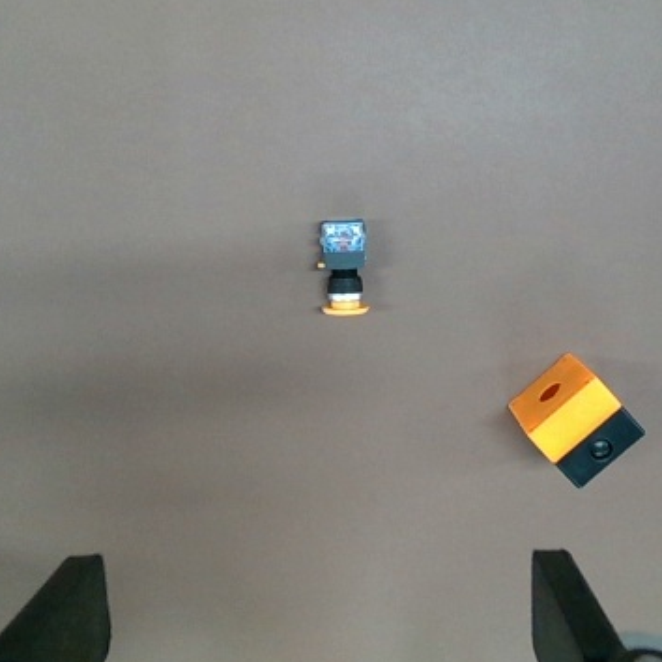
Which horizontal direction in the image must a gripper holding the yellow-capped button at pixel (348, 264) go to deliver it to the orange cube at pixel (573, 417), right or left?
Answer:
right
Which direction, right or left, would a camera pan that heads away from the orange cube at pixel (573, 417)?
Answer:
left
